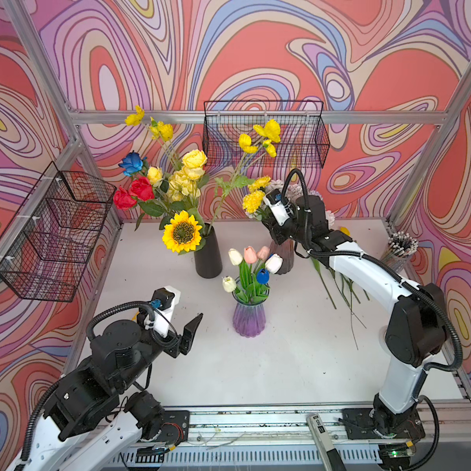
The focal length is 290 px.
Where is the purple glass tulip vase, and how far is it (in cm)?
(248, 322), 96.5 cm
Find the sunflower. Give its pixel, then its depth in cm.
(181, 235), 66.7 cm
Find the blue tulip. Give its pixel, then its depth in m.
(263, 275), 0.678 m
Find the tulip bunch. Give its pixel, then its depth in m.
(254, 267), 0.779 m
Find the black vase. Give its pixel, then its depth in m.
(206, 265), 1.032 m
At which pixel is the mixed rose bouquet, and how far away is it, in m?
(150, 193), 0.695 m
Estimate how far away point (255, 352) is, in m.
0.875
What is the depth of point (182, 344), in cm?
57.8
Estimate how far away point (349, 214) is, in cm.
126.3
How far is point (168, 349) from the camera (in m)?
0.571
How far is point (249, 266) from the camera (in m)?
0.756
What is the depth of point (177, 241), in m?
0.669
